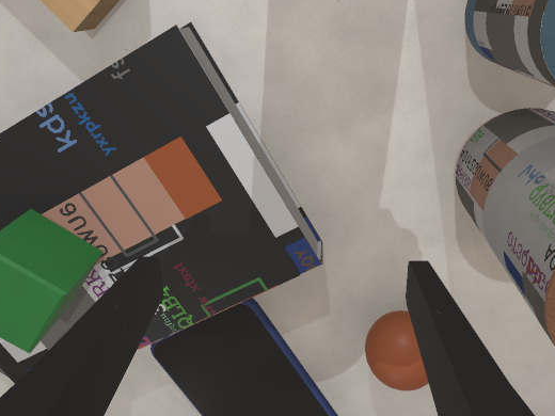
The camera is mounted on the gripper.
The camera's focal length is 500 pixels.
The 3D distance between the book @ (127, 194) and the ball @ (395, 352) comes to 6.2 in.
The phone @ (257, 394) and the cube @ (25, 280) sit about 6.2 in from each other.
Of the pair the phone @ (257, 394) and the spot at (266, 144), the one farther out is the phone @ (257, 394).
Measured from the camera, the book @ (127, 194) is 9.9 in away.
The difference in camera distance, the ball @ (395, 352) minus the cube @ (25, 280), is 1.3 in.
In camera coordinates, the spot at (209, 101) has a depth of 9.0 in.
The depth of the spot at (194, 180) is 9.6 in.
The vector from the spot at (209, 101) to the spot at (266, 144) has a length of 1.7 in.
